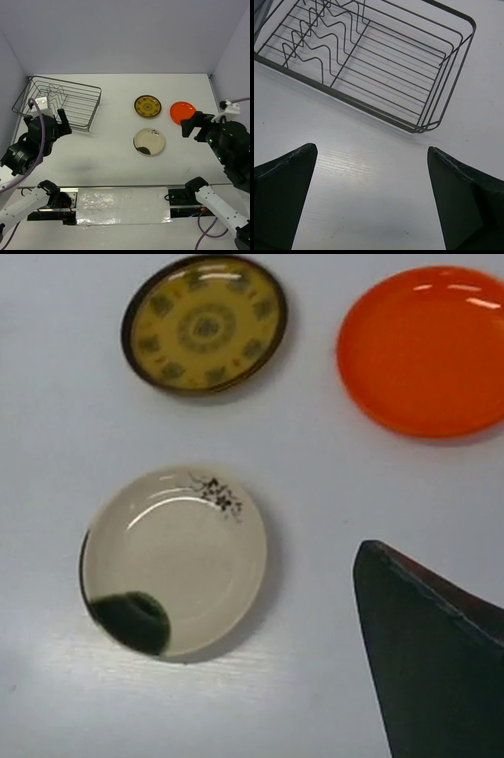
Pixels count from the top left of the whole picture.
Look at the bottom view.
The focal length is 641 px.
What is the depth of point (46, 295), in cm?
65.7
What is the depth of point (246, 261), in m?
0.584
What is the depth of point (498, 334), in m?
0.500
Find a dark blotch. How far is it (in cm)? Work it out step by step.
Location: (132, 620)
Edges: (109, 596), (166, 646)
Span in pixels = √((166 − 109)² + (646 − 596)²) = 76 px
Physical span ≈ 6.2 cm
Depth = focal length × physical span / span in pixels = 641 × 6.2 / 76 = 52.3 cm
